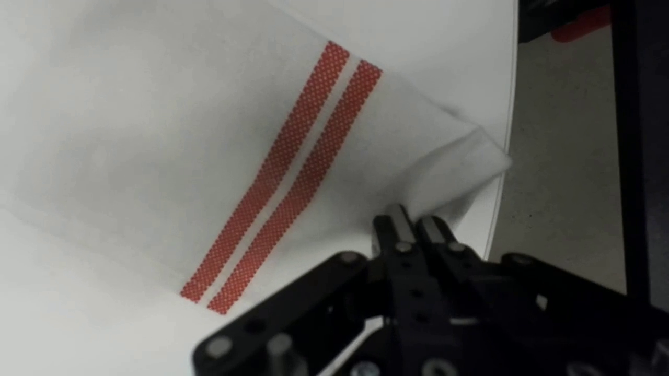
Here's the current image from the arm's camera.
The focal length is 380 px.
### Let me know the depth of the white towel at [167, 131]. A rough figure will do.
176 millimetres

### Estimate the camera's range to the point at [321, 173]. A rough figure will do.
174 millimetres

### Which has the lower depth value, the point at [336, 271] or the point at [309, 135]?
the point at [336, 271]

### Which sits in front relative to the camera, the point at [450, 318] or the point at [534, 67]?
the point at [450, 318]

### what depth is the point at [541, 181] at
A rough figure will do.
901 millimetres

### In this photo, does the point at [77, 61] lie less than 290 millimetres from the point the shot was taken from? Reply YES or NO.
YES

